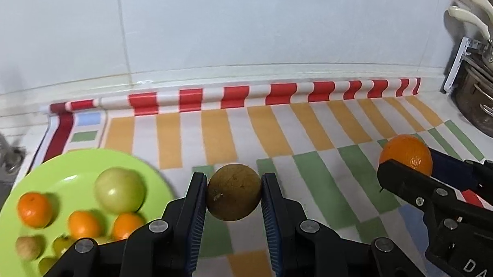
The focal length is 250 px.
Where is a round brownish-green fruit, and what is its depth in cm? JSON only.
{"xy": [233, 192], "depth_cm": 10.6}
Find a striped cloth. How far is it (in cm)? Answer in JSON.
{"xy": [277, 133], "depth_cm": 34.4}
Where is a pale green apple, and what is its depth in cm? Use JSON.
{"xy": [121, 190], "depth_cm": 20.6}
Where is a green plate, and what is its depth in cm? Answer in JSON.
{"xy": [45, 178], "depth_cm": 23.4}
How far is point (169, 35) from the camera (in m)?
0.320
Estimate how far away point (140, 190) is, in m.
0.222
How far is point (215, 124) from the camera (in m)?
0.354
